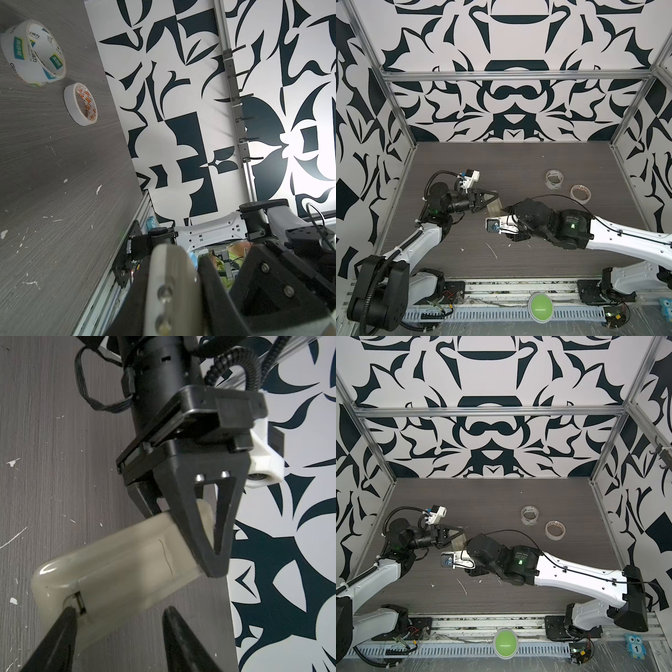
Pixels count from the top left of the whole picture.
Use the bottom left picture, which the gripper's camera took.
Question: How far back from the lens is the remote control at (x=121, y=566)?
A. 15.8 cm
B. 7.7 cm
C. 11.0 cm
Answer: C

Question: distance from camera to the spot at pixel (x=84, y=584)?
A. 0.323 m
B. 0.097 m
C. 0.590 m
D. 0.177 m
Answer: B

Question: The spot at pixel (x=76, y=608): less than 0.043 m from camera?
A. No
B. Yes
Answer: A

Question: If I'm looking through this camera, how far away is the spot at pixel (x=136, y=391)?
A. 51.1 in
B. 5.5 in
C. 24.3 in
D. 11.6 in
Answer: B

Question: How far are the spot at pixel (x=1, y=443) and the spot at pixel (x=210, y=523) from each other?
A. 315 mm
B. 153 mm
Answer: A

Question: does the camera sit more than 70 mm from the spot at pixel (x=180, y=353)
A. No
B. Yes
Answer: B

